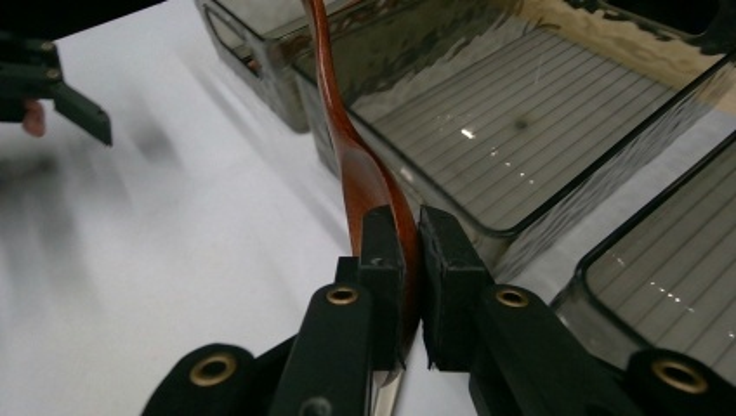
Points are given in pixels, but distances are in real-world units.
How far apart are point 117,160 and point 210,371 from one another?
0.294 meters

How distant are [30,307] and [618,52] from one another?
1.474 ft

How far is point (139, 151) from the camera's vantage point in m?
0.293

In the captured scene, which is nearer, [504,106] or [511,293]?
[511,293]

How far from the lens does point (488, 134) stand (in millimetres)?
268

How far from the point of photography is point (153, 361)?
19.6cm

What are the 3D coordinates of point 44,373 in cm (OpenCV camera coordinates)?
(-17.0, 8.7, 19.8)

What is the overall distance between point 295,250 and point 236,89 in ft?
0.583

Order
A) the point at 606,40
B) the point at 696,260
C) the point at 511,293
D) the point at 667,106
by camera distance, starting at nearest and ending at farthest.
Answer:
the point at 511,293 < the point at 667,106 < the point at 696,260 < the point at 606,40

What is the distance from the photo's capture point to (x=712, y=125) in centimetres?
25.4

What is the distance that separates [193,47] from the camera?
0.374 m

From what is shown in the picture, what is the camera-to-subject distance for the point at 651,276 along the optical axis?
19.7 cm

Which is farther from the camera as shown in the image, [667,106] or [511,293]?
[667,106]

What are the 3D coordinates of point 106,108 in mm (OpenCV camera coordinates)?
(-229, -88, 329)

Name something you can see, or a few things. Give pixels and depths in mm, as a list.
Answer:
- spoon (358, 170): 125 mm

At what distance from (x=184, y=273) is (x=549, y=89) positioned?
28.9cm

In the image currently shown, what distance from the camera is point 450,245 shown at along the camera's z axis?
80 millimetres

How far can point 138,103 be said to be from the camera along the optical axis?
329 mm
